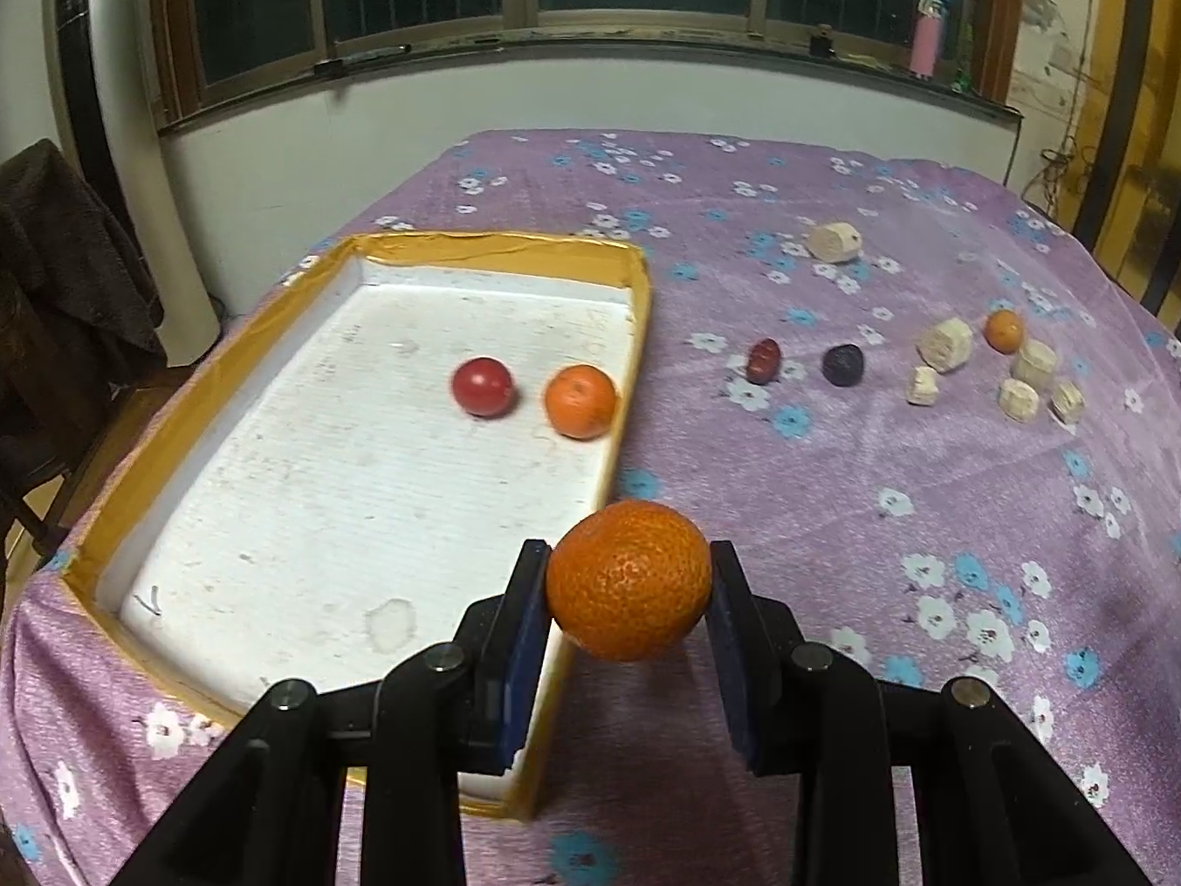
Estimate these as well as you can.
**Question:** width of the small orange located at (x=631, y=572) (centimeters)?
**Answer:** 3.4 cm

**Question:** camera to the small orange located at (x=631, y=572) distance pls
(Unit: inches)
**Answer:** 3.8 in

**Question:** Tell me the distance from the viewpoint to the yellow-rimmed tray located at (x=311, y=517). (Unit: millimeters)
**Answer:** 211 mm

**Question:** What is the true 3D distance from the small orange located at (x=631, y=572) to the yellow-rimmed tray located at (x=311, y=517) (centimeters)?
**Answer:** 18.4 cm

